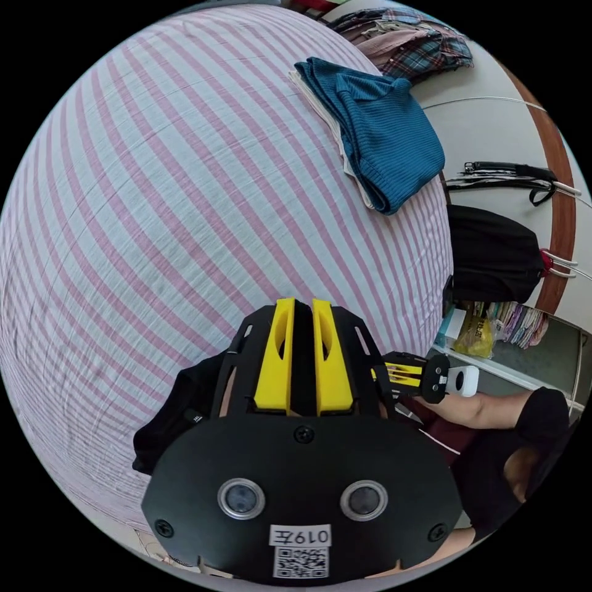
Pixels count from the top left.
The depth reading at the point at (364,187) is 9.8 inches.
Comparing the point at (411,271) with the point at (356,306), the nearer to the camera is the point at (356,306).
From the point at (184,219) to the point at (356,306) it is 12.8 inches.
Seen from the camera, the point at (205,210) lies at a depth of 7.0 inches.
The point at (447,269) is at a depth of 21.9 inches.
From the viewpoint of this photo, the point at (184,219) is 6.6 inches away.
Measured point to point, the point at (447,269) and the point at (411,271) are 13.7 inches apart.
